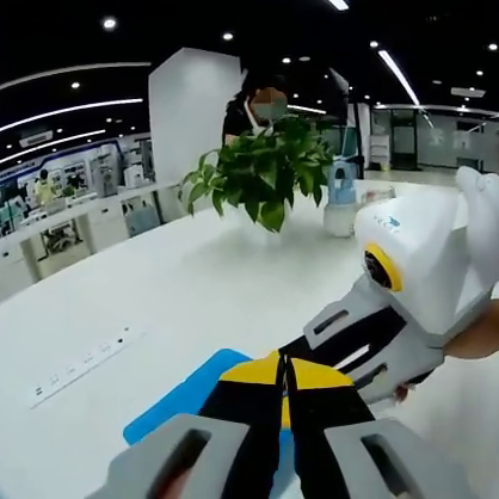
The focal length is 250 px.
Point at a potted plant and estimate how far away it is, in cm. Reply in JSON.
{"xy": [259, 170], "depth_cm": 53.1}
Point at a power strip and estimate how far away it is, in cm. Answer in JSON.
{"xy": [111, 346], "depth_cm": 32.7}
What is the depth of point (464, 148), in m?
4.569
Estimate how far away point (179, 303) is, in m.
0.455
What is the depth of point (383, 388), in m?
0.113
